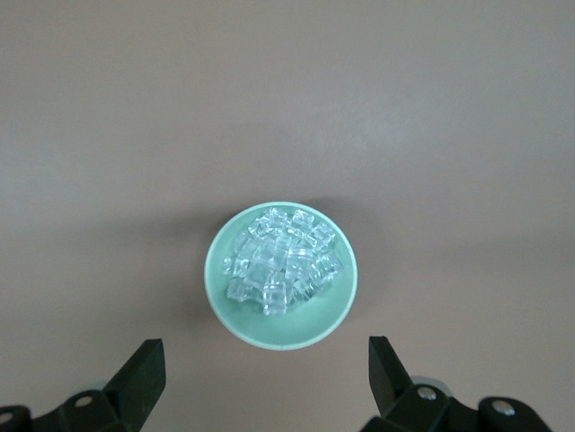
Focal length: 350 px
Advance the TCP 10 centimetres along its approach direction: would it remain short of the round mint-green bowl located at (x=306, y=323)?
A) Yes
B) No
A
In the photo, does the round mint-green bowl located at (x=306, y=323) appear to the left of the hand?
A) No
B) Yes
A
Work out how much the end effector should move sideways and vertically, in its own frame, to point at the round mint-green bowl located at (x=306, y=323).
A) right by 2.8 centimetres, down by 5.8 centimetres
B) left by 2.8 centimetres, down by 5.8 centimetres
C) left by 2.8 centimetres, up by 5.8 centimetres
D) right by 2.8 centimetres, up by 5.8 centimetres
A
